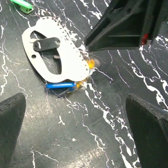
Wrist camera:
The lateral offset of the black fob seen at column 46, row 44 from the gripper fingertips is 5 cm left.
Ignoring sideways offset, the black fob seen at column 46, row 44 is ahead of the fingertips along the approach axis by 15 cm.
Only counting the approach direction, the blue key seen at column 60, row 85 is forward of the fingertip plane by 8 cm.
